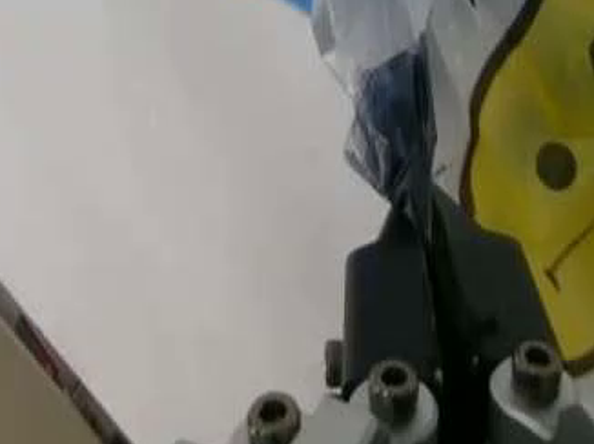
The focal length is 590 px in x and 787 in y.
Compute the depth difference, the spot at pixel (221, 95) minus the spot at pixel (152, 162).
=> -0.085 metres
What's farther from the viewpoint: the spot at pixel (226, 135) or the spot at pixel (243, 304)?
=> the spot at pixel (243, 304)
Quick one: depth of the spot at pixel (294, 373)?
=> 0.616 metres
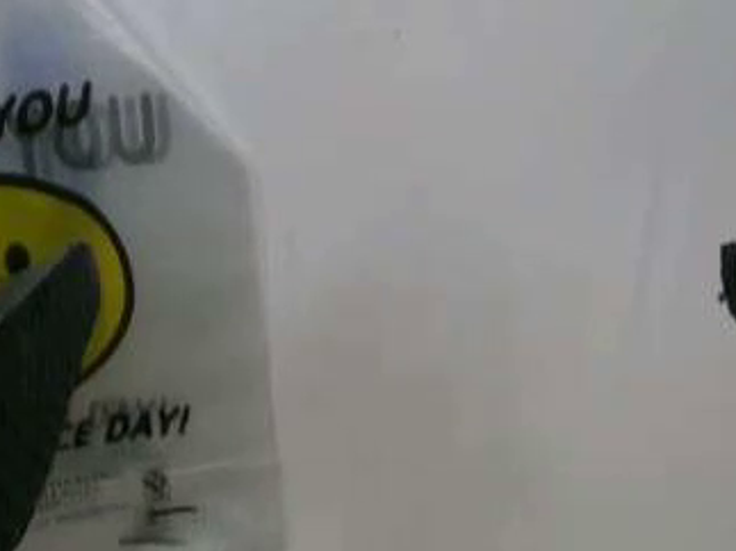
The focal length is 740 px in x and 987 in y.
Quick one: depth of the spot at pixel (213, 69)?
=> 0.403 metres
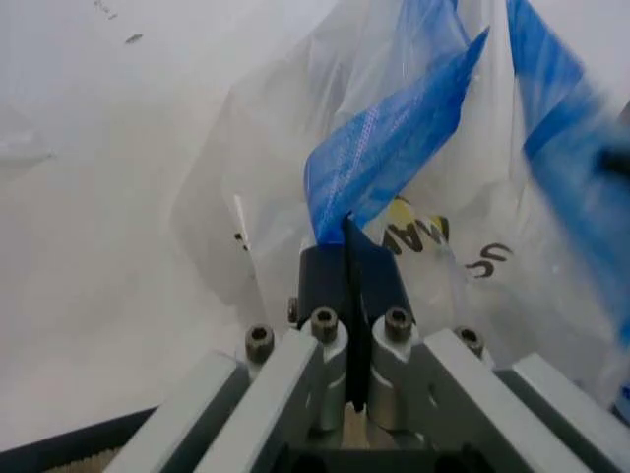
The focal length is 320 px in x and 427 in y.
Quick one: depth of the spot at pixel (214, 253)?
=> 0.349 metres
